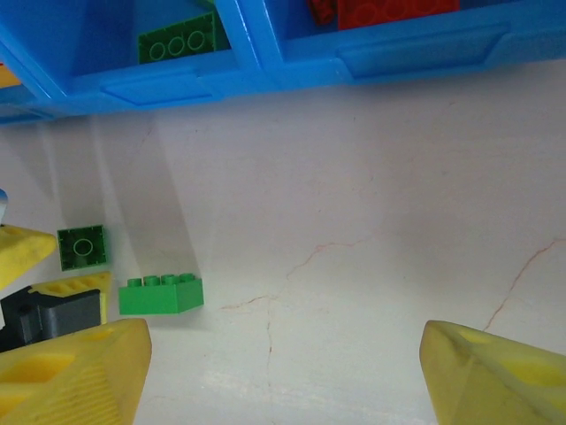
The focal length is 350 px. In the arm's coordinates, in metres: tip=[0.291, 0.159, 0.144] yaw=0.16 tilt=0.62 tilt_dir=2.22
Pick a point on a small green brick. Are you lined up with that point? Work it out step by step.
Small green brick: at (81, 245)
Going straight down, the gripper lands at: (352, 282)
Offset right in the image ~ -0.207 m
Offset up in the image ~ 0.020 m
Image right, in the arm's axes = (cos(yaw), sin(yaw)) = (cos(0.16), sin(0.16)) = (0.987, 0.159)
Image up, in the arm's axes = (-sin(yaw), cos(yaw)) = (-0.159, 0.987)
Move = offset right * image right + offset up * image up = -0.207 * (0.987, 0.159) + 0.020 * (-0.159, 0.987) = (-0.207, -0.013) m
New position = tip + move = (0.291, 0.159) + (-0.207, -0.013) = (0.084, 0.146) m
Distance to move = sqrt((-0.207)**2 + (-0.013)**2) = 0.207 m
Lined up (within 0.02 m)? 0.207 >= 0.02, so no
